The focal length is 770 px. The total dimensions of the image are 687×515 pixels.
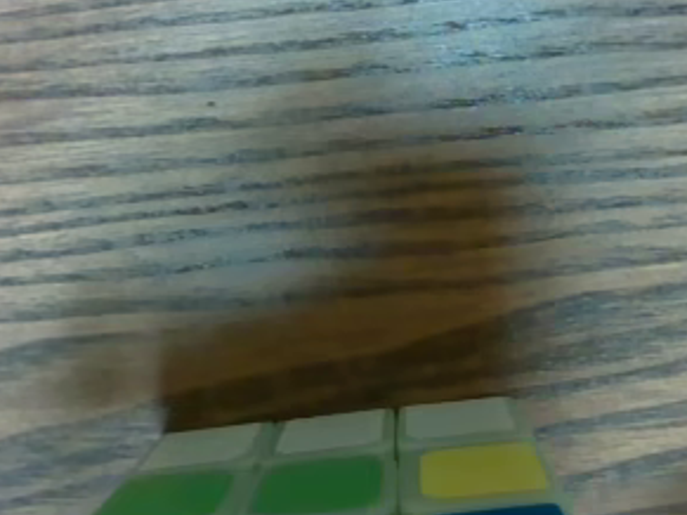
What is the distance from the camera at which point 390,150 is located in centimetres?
11.4

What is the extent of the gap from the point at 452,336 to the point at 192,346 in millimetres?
40

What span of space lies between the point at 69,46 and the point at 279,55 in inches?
1.21

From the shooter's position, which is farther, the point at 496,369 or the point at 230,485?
the point at 496,369

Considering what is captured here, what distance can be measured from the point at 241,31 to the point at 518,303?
0.187ft

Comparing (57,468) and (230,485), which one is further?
(57,468)

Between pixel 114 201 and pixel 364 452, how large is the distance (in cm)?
5.3

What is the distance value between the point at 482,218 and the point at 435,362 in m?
0.02

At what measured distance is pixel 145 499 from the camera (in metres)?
0.09

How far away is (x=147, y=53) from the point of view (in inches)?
4.52

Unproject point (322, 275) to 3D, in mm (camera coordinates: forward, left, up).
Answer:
(116, 3, -3)

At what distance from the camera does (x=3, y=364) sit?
12.2 cm

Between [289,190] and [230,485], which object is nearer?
[230,485]

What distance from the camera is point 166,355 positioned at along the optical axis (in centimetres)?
12.0

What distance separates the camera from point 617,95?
0.11 metres

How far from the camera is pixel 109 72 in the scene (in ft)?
0.38

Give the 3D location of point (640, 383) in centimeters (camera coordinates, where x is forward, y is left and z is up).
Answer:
(11.5, -4.6, -2.0)

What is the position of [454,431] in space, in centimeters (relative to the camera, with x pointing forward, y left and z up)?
(10.2, -1.5, -2.4)

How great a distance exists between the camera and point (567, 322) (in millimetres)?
114

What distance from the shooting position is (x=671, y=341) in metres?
0.11
